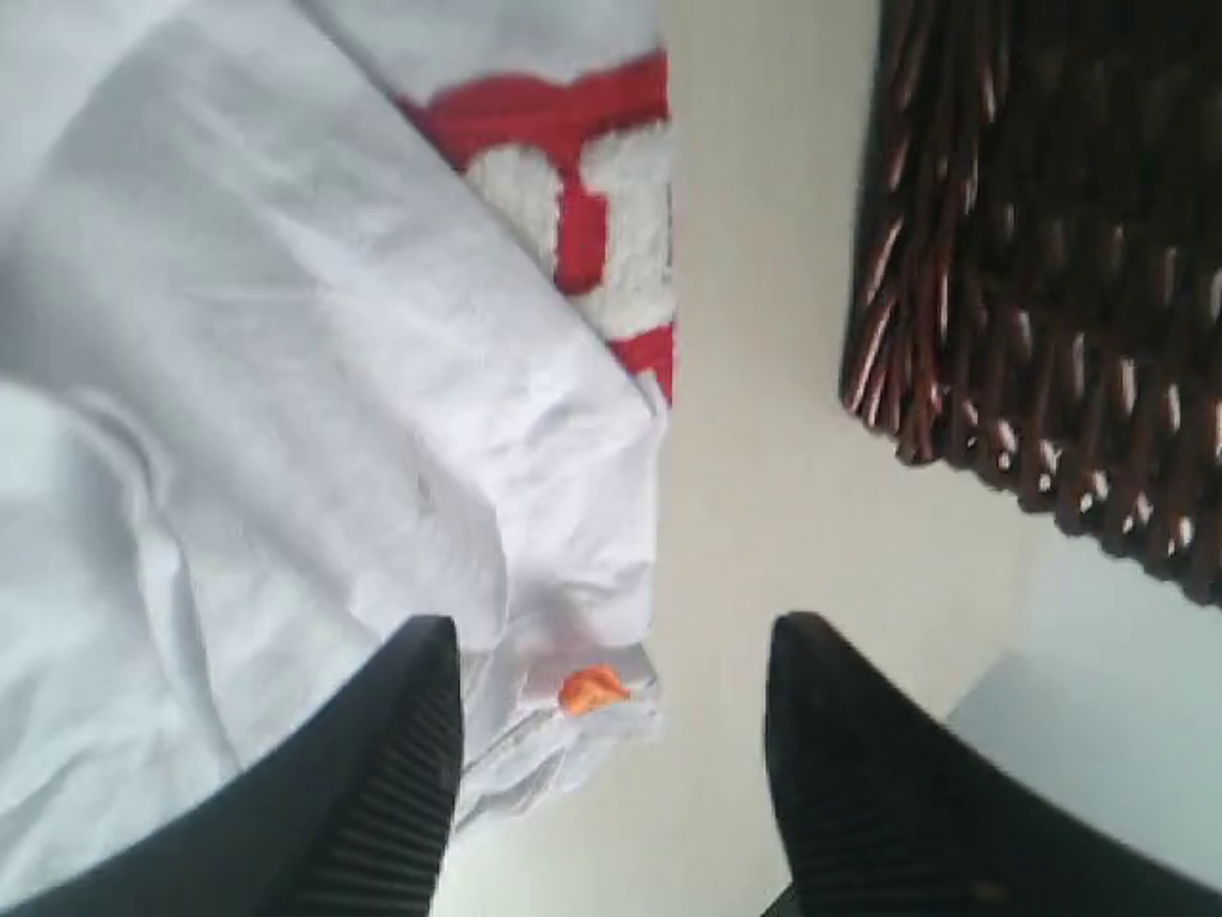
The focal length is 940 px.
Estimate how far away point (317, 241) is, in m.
0.163
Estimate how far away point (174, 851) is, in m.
0.069
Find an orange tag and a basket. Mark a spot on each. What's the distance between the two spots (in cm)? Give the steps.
Orange tag: at (592, 688), depth: about 27.2 cm
Basket: at (1033, 348), depth: about 28.4 cm
Difference across the image: about 16.5 cm
Depth difference = 28.4 - 27.2 = 1.2 cm
Straight-line distance = sqrt(difference across the image^2 + depth difference^2) = sqrt(16.5^2 + 1.2^2) = 16.5 cm
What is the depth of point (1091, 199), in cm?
24.1
